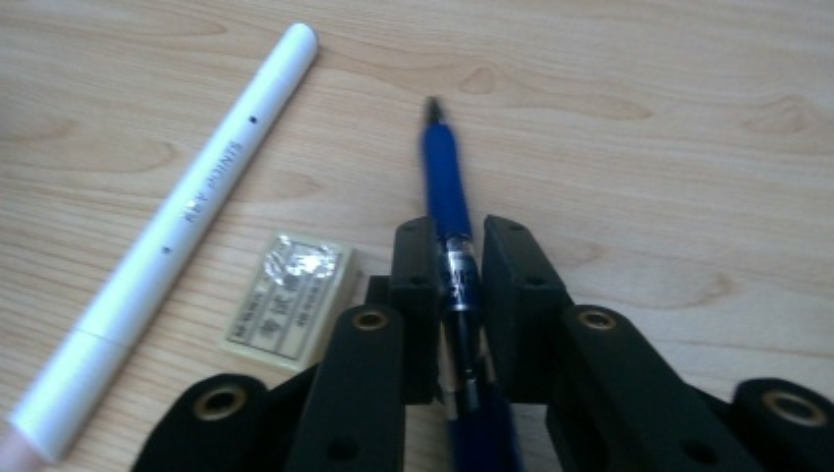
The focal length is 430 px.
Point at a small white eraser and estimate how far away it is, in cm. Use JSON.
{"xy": [296, 297], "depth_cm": 9.9}
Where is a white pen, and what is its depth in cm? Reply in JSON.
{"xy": [50, 415], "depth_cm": 9.0}
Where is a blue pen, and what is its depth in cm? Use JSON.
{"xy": [482, 429], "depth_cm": 7.6}
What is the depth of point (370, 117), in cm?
14.4
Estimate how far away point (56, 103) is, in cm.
15.2
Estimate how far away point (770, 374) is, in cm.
10.0
